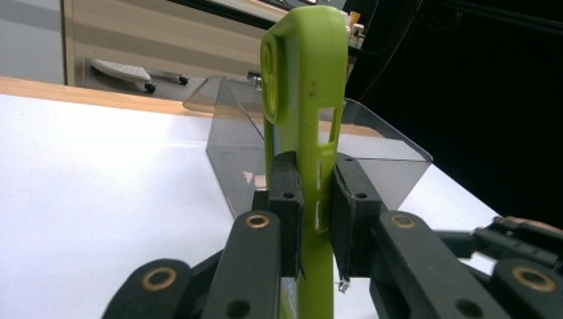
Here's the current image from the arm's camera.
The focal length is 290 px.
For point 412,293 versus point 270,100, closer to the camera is point 412,293.
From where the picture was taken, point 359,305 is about 25.4 cm away.
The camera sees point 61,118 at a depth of 33.2 cm.
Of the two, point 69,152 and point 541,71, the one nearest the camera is point 69,152.
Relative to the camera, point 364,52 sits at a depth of 137.9 cm.
